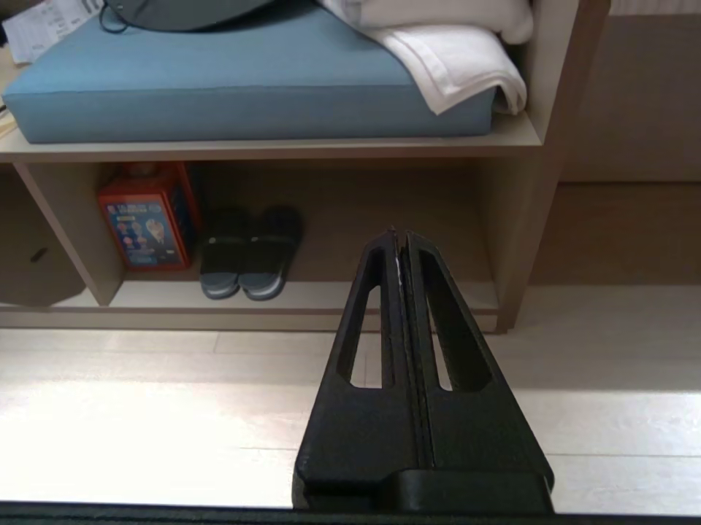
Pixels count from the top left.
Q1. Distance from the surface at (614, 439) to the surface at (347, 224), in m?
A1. Around 0.674 m.

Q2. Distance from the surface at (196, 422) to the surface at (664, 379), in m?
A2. Around 0.860 m.

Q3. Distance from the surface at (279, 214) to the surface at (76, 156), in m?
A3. Around 0.460 m.

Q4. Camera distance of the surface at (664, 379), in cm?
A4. Around 86.3 cm.

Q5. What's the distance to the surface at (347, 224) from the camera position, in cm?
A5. Around 110.8 cm.

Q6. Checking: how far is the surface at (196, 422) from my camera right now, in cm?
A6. Around 85.1 cm.

